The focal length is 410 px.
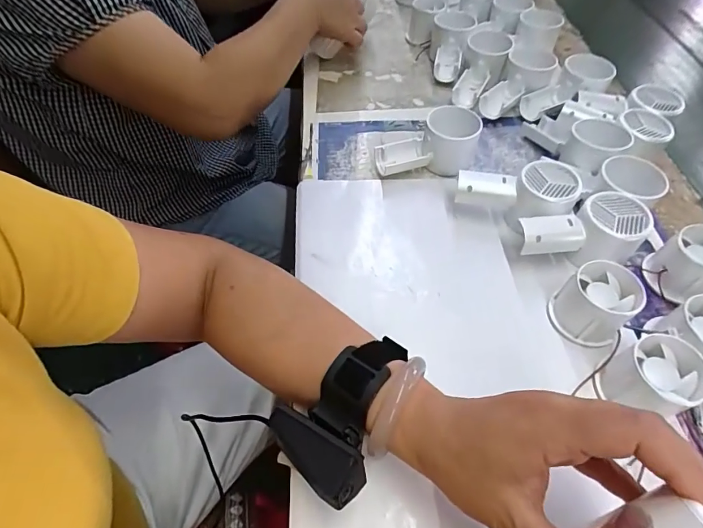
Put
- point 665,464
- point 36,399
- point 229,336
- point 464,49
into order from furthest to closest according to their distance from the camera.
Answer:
point 464,49 > point 229,336 > point 36,399 > point 665,464

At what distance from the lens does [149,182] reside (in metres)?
0.601

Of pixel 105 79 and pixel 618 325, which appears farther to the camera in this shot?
pixel 105 79

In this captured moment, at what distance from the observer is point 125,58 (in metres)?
0.401

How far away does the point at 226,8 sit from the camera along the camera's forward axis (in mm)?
733

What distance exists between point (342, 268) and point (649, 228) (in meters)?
0.272

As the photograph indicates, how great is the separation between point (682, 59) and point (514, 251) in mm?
1620

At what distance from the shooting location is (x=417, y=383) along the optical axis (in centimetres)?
25.8

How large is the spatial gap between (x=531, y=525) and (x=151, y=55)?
1.584 feet

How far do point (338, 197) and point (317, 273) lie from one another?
9.6 centimetres

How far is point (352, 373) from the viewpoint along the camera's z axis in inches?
10.25

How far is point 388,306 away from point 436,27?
1.427ft

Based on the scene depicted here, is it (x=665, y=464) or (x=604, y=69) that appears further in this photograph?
(x=604, y=69)

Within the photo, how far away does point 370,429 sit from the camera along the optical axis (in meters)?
0.254

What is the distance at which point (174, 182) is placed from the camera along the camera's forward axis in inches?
23.93

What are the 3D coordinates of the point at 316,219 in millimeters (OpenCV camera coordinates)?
(-37, -46, 425)

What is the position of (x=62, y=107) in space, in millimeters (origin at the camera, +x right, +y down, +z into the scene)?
(-340, -183, 481)

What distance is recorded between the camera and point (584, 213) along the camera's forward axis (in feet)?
1.225

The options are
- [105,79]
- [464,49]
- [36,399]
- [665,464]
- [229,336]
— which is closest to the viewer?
[665,464]

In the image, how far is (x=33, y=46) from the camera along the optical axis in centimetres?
39.2

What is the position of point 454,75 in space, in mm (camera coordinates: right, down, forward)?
(140, -257, 556)

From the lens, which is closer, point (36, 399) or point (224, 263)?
point (36, 399)

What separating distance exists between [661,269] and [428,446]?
0.957 feet
